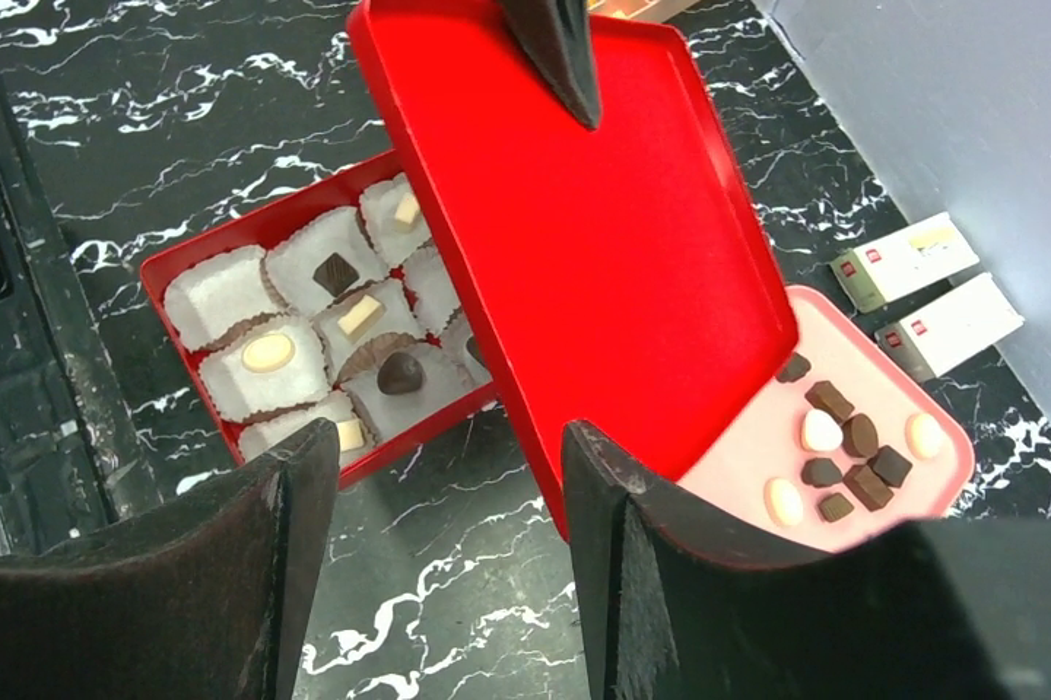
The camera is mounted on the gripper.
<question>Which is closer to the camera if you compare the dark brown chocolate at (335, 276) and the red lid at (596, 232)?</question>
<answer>the red lid</answer>
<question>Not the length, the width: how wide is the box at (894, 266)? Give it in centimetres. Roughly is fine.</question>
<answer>approx. 5cm</answer>
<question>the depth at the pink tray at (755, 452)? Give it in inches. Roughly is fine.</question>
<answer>approx. 20in</answer>
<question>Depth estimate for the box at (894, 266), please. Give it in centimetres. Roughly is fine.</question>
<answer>approx. 55cm</answer>
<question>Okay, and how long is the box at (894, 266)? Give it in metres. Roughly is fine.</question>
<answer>approx. 0.12m</answer>
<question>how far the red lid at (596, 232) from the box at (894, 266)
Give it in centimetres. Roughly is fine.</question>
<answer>approx. 42cm</answer>
